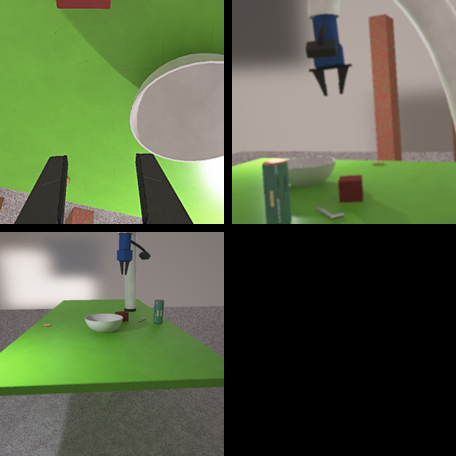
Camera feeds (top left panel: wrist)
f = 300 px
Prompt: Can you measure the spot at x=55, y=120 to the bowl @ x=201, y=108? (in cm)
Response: 24.3 cm

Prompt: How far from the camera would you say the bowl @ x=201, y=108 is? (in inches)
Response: 19.0 in

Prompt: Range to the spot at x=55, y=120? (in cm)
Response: 51.6 cm

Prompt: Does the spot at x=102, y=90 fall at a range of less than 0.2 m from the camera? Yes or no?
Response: No

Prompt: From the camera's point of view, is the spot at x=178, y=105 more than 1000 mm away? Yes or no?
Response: No

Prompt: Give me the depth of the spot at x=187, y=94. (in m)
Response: 0.465 m

